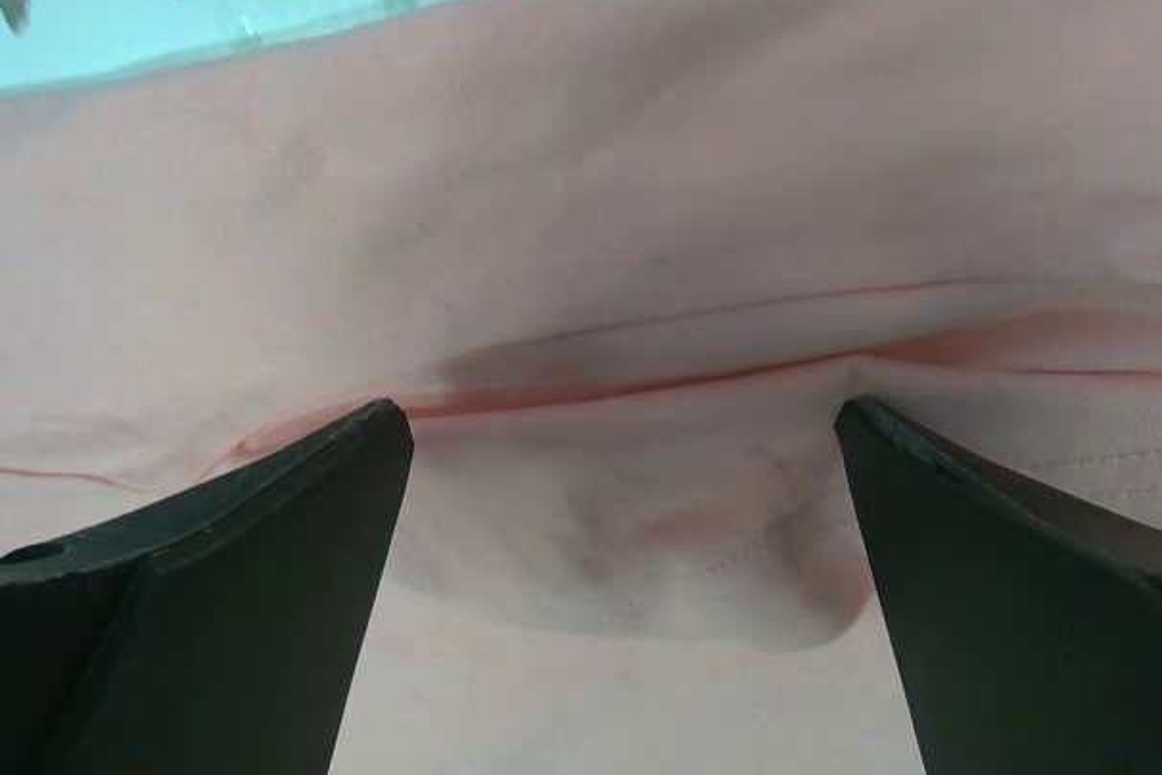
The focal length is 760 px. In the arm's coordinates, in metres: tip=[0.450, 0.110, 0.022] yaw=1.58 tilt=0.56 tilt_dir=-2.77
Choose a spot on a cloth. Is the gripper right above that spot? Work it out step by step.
Cloth: at (624, 227)
Spot straight below the gripper: (631, 398)
Error right in the image ≈ -0.001 m
Error up in the image ≈ 0.035 m
Image right, in the arm's axes = (cos(yaw), sin(yaw)) = (cos(1.58), sin(1.58)) = (-0.009, 1.000)
Image up, in the arm's axes = (-sin(yaw), cos(yaw)) = (-1.000, -0.009)
Move = error right × image right + error up × image up = -0.001 × (-0.009, 1.000) + 0.035 × (-1.000, -0.009) = (-0.035, -0.001) m
Target = tip + move = (0.450, 0.110) + (-0.035, -0.001) = (0.415, 0.109) m
Distance to move = √((-0.035)² + (-0.001)²) = 0.035 m
Lined up (within 0.02 m)? 0.035 ≥ 0.02, so no
